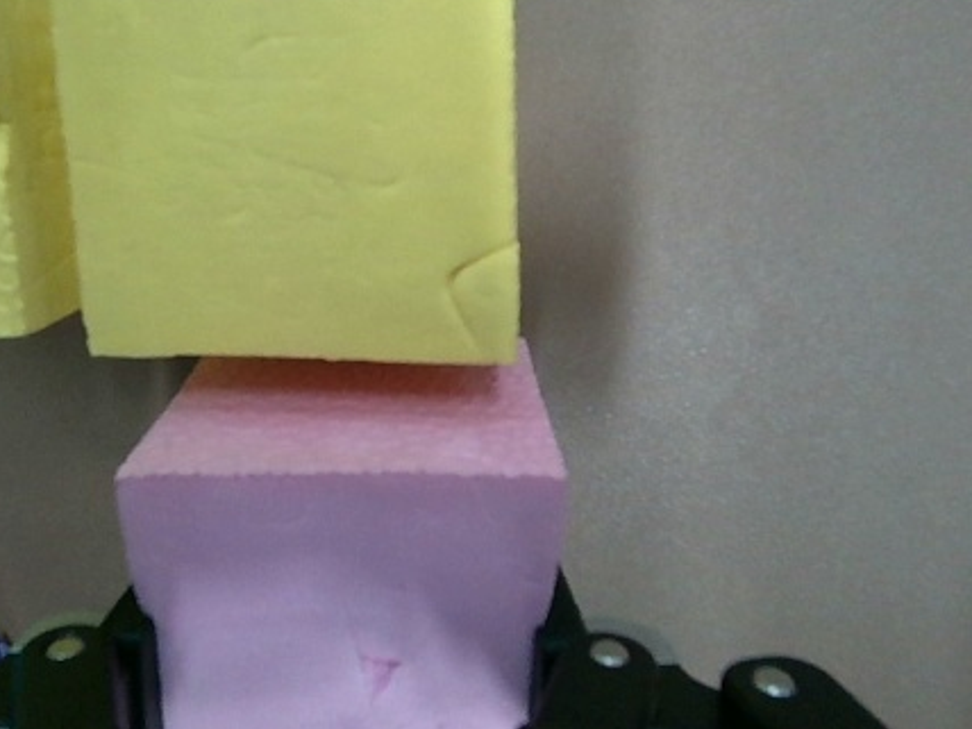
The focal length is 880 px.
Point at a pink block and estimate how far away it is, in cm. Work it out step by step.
Position in the image: (346, 528)
Edge pixels: (136, 587), (551, 572)
Size in the image = √((551 − 136)² + (587 − 572)²) = 415 px
True size ≈ 5.7 cm
Depth = focal length × true size ÷ size in the image = 880 × 5.7 ÷ 415 = 12.1 cm
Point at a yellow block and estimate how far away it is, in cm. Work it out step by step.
Position in the image: (289, 107)
Edge pixels: (69, 149), (512, 141)
Size in the image = √((512 − 69)² + (149 − 141)²) = 443 px
True size ≈ 6.1 cm
Depth = focal length × true size ÷ size in the image = 880 × 6.1 ÷ 443 = 12.1 cm
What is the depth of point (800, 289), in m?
0.174
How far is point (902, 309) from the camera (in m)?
0.173
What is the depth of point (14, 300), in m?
0.124
